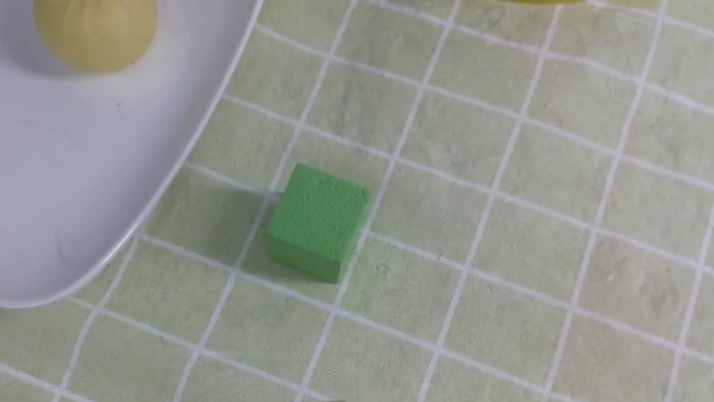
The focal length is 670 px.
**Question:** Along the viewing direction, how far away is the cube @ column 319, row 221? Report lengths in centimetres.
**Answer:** Depth: 28 centimetres.

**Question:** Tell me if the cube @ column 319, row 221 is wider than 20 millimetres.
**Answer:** yep

